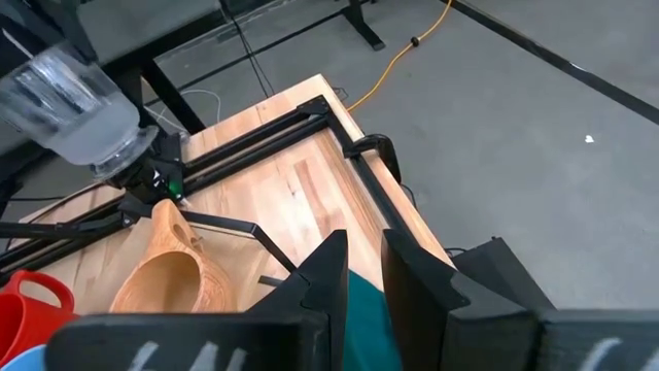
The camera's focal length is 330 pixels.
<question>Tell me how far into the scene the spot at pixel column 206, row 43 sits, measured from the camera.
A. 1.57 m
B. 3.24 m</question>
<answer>B</answer>
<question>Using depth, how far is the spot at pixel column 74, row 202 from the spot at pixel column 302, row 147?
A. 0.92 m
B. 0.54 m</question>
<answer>B</answer>
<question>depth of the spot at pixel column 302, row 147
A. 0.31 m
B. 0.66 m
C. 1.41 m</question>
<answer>B</answer>
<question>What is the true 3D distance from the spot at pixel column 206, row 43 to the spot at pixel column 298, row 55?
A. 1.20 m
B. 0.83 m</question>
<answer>A</answer>
